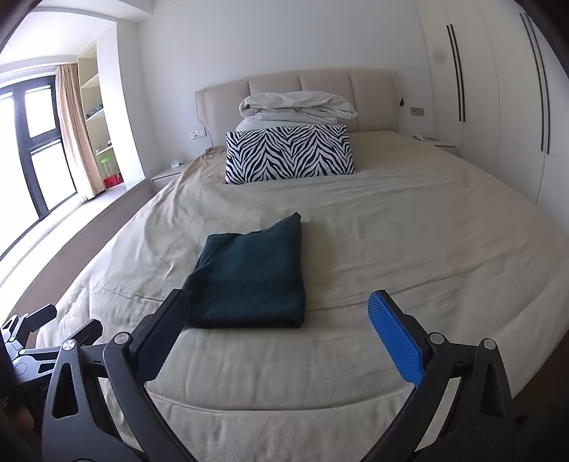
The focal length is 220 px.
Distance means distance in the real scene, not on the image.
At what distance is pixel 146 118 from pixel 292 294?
2351 millimetres

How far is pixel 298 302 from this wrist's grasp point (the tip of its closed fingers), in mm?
234

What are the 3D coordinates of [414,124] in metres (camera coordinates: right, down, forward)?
(1.441, -1.099, 1.814)

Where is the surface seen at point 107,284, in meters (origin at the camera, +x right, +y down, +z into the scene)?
(-0.477, 0.159, 0.462)

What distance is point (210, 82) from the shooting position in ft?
5.547

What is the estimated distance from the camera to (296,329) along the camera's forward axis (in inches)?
12.90

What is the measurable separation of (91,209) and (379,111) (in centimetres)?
272.1

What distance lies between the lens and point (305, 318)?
342 millimetres

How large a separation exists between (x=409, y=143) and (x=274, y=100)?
0.952 metres

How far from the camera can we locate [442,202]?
0.567m

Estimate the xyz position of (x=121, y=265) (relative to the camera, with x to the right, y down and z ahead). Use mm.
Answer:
(-475, 113, 532)

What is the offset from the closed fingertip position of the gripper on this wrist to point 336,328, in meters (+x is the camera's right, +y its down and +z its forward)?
(0.091, 0.124, 0.185)

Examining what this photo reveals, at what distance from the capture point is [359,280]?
0.392m

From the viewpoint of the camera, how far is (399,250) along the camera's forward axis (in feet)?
1.444

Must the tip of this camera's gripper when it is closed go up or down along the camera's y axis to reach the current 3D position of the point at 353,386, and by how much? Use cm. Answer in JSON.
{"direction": "down", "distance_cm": 17.7}

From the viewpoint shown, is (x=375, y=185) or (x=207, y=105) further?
(x=207, y=105)

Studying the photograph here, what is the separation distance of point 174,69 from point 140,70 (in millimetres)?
435

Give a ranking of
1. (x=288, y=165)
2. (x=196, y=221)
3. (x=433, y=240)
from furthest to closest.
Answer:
(x=288, y=165), (x=196, y=221), (x=433, y=240)

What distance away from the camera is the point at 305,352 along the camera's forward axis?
0.287 m

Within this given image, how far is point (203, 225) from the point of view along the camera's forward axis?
2.207 ft

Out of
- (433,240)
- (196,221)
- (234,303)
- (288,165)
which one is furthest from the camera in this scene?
(288,165)

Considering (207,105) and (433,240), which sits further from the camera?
(207,105)

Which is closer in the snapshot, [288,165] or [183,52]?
[288,165]

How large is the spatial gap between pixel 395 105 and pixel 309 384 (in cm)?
228.6

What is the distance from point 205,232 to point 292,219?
265 mm

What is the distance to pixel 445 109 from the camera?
1483 mm

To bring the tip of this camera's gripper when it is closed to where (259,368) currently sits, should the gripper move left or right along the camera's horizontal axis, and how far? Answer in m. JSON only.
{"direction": "left", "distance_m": 0.029}
